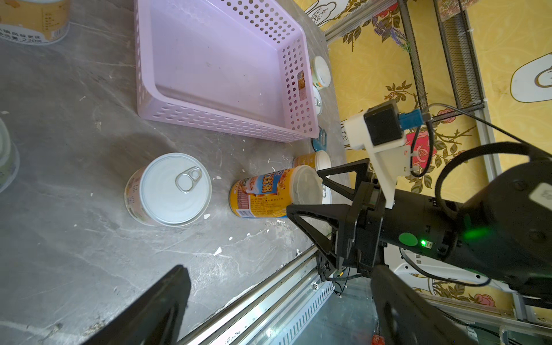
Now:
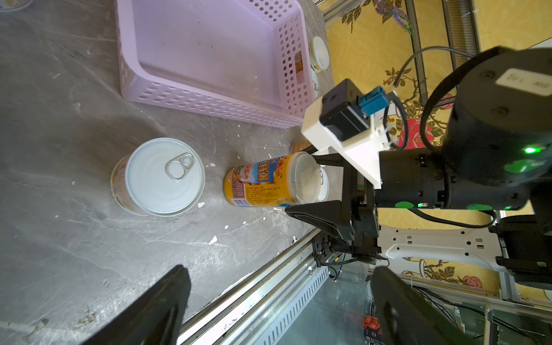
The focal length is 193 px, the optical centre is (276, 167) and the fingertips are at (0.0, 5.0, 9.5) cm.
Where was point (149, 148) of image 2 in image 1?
[161, 162]
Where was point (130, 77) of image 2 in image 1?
[146, 99]
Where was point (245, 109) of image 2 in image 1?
[250, 125]
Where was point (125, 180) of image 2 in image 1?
[139, 192]
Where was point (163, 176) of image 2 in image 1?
[173, 188]
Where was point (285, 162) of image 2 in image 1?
[288, 175]
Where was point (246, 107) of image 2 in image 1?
[251, 123]
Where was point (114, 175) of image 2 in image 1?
[128, 187]
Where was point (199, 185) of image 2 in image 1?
[206, 197]
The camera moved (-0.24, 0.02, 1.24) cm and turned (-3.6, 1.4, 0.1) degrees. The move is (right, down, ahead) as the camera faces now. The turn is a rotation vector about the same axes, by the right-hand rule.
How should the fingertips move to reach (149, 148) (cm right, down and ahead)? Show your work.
Same point in image 1: (161, 162)
Lens distortion: small
With the camera's turn undone = (161, 162) rotated by (3.6, -1.4, -0.1) degrees = (154, 150)
Parallax in x = 154 − 149 = 5 px, too small to triangulate
Estimated depth ≈ 18.6 cm
Right of the camera ≈ -12.4 cm
Down from the camera ≈ -1.7 cm
Offset = (right, down, depth) − fingertips = (-12.4, -1.7, 18.6) − (0.0, 5.0, 9.5) = (-12.4, -6.7, 9.1) cm
Would closing now pinch that exact spot? no
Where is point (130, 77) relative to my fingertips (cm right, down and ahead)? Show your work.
Same point in image 1: (146, 99)
Lens distortion: small
With the camera's turn undone = (146, 99) rotated by (3.6, -1.4, -0.1) degrees = (136, 84)
Parallax in y = 84 − 77 = 7 px, too small to triangulate
Estimated depth ≈ 17.9 cm
Right of the camera ≈ -13.7 cm
Down from the camera ≈ -7.8 cm
Offset = (right, down, depth) − fingertips = (-13.7, -7.8, 17.9) − (0.0, 5.0, 9.5) = (-13.7, -12.8, 8.4) cm
Would closing now pinch that exact spot? no
